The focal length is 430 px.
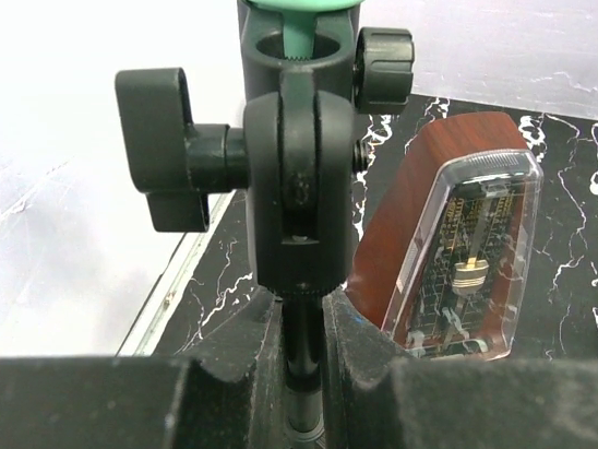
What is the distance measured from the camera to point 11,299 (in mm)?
262

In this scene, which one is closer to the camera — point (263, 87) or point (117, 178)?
point (263, 87)

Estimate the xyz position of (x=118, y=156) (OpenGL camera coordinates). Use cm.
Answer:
(-13.6, 5.1, -32.5)

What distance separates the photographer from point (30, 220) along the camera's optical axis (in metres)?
0.26

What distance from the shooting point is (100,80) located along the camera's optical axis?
0.29m

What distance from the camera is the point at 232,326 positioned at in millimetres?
96

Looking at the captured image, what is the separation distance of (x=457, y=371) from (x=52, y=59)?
296 millimetres

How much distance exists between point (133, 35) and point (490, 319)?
30.7 centimetres

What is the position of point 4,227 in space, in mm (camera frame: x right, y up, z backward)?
(-170, -2, -249)

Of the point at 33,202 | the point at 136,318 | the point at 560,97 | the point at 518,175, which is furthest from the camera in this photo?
the point at 560,97

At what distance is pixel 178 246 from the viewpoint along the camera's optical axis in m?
0.41

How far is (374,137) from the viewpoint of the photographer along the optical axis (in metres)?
0.45

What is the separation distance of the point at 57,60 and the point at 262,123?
246 millimetres

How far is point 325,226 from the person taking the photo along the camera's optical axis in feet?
0.27

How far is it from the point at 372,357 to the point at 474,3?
430 millimetres

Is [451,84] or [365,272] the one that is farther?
[451,84]

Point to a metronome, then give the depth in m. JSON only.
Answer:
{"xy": [459, 239], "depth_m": 0.178}

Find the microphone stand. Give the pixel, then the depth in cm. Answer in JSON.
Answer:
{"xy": [298, 174], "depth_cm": 7.6}

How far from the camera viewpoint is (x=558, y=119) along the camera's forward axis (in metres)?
0.45
